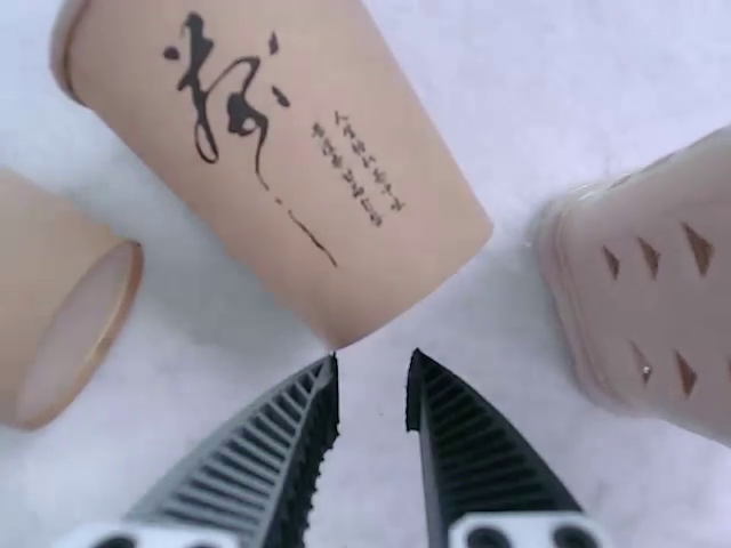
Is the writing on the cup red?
No, it's black.
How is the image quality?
The image is bright but somewhat soft and low in detail.
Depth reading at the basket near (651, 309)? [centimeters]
11.7
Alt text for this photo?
A black-fingered gripper points at a tan cup with black calligraphy, with other objects on either side on a pale surface.
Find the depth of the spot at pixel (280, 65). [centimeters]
10.1
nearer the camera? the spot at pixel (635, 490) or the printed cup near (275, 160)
printed cup near (275, 160)
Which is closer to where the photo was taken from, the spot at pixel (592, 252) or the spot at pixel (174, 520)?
spot at pixel (174, 520)
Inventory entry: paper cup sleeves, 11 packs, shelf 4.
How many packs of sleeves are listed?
The entry lists 11 packs of paper cup sleeves.
